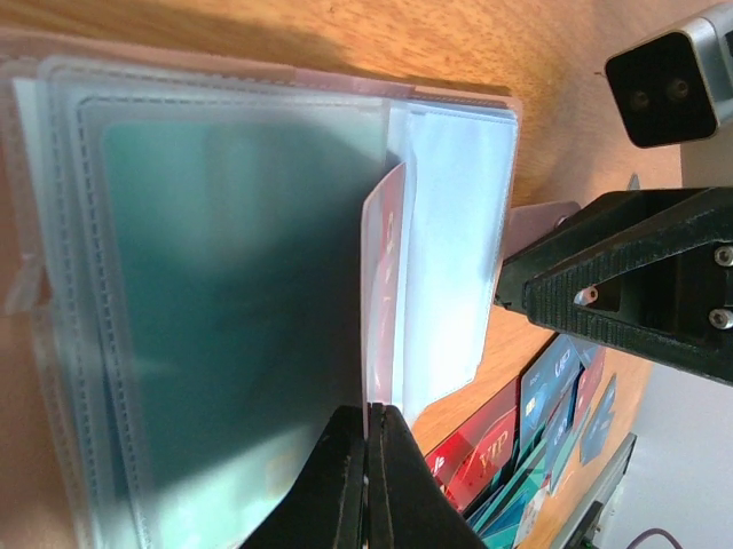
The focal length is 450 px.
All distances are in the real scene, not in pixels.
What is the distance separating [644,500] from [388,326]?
87.3 cm

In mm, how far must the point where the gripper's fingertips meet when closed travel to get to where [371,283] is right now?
34

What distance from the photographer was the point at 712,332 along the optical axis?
0.149 m

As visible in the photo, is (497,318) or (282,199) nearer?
(282,199)

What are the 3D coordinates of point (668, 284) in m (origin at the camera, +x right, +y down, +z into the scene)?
(0.119, 0.005, 0.174)

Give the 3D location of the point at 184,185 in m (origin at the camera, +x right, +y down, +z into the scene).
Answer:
(-0.029, -0.014, 0.073)

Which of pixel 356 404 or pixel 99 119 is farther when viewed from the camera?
pixel 356 404

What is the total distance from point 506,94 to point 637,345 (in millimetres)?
96

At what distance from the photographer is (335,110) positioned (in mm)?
95

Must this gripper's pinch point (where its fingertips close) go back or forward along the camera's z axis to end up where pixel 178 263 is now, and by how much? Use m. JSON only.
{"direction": "back", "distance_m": 0.020}

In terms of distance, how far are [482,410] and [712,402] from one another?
667mm

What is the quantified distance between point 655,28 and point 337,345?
267mm

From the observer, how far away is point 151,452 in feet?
0.275

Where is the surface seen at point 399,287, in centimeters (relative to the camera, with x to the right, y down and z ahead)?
(1.0, 0.5, 12.7)

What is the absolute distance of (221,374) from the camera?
9.0 centimetres

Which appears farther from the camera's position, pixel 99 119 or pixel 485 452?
pixel 485 452

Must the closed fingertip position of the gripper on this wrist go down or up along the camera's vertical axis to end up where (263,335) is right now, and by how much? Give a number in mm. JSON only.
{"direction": "up", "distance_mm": 20}

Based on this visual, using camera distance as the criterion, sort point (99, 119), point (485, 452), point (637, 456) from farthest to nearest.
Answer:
point (637, 456), point (485, 452), point (99, 119)

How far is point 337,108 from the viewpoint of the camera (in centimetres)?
9.5

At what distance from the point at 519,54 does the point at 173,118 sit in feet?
0.415

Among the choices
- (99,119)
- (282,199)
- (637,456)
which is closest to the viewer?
(99,119)

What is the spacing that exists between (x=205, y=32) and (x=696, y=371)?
17.3 cm

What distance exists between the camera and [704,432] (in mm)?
682

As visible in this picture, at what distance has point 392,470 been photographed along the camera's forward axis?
65mm

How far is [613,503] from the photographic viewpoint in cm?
71.3

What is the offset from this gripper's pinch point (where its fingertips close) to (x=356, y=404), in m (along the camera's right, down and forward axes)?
(-0.002, 0.003, 0.029)

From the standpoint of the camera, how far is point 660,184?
0.370m
